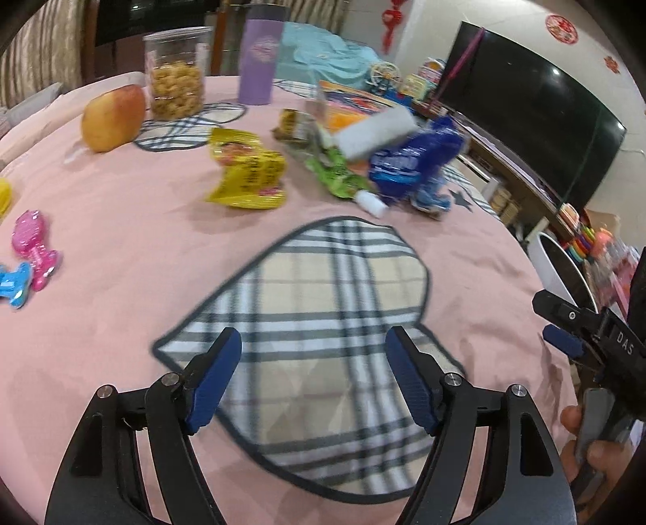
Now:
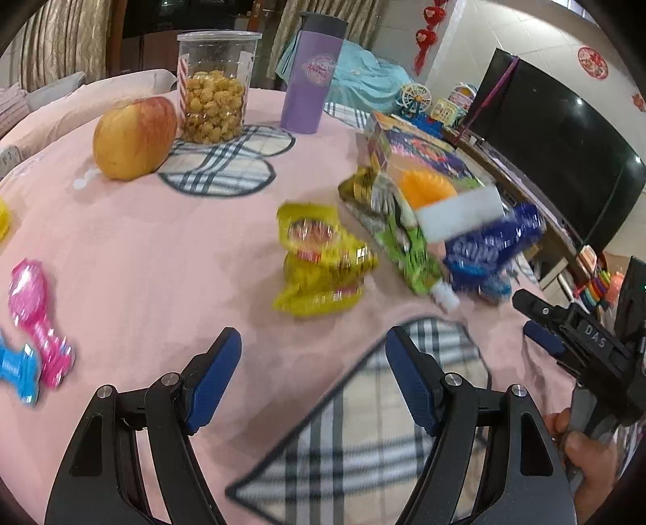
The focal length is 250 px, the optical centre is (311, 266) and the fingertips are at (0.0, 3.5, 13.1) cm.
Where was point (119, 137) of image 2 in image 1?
[101, 116]
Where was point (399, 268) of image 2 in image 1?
[322, 181]
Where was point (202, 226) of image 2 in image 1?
[163, 167]
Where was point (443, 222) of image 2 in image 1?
[357, 139]
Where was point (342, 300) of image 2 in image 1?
[262, 196]
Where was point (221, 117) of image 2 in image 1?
[183, 97]
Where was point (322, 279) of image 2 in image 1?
[241, 178]
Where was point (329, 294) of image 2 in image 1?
[254, 194]
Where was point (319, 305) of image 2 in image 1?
[241, 199]
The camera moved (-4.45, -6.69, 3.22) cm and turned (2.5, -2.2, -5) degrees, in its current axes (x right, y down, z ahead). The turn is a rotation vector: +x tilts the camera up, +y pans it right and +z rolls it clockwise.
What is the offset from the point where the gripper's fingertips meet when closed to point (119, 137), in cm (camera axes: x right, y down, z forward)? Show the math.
In image 1: (101, 116)
Lens distortion: too large to triangulate
Depth ≈ 14.5 cm
Right of the camera ≈ -16.6 cm
Down from the camera ≈ -11.1 cm
From the fingertips = (right, down, depth) - fingertips = (-16.6, -11.1, 14.5) - (0.0, 3.5, 13.1) = (-16.6, -14.6, 1.4) cm
Between the fingers? no
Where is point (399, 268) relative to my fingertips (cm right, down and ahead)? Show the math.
In image 1: (322, 181)
Lens distortion: small
Without the rotation = (322, 181) rotated by (-2.5, 2.2, 5) degrees = (338, 194)
Shift in y = 194 - 268 = -74 px
Pixels from centre = 194 - 266 = -72 px
Depth = (focal length · move down - pixels from centre · move ahead) / shift = (250 · (-6.69) - (-72) · 3.22) / (-74) = (-1672.5 - (-231.84)) / (-74) = -1440.66 / (-74) = 19.5 cm
Right of the camera ≈ 7.3 cm
Down from the camera ≈ 0.2 cm
From the fingertips = (right, down, depth) - fingertips = (7.3, 0.2, 19.5) - (0.0, 3.5, 13.1) = (7.3, -3.3, 6.4) cm
Between the fingers? no
